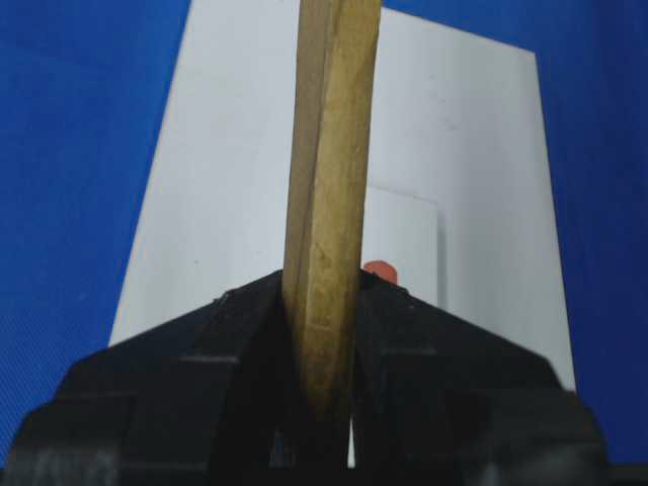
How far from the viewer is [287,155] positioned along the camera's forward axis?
0.335 meters

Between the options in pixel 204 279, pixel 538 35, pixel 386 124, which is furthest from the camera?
pixel 538 35

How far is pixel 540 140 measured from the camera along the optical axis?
392 millimetres

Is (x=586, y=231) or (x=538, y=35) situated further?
(x=538, y=35)

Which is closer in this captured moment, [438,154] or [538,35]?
[438,154]

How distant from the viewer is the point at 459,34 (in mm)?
414

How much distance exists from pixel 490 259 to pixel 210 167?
0.150 metres

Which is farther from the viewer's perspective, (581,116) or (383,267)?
(581,116)

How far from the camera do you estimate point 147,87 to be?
1.099ft

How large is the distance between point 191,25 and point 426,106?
0.454 feet

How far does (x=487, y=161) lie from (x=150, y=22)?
20.1 centimetres

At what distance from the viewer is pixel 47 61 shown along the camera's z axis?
326 mm

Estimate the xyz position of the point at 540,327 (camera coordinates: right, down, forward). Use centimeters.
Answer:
(11.0, 3.8, 33.0)

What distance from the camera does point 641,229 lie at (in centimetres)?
38.7

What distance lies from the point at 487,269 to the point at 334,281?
0.231 m

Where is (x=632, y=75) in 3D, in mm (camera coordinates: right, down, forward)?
(214, -121, 450)

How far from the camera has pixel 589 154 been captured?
40.2 centimetres

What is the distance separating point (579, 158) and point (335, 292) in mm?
323

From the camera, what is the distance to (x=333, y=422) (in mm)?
124

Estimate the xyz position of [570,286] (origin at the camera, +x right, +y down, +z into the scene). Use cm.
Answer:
(13.4, 1.8, 35.2)

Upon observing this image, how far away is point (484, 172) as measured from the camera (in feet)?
1.205

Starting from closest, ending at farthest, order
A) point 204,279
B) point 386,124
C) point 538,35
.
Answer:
1. point 204,279
2. point 386,124
3. point 538,35

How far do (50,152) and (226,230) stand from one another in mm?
89
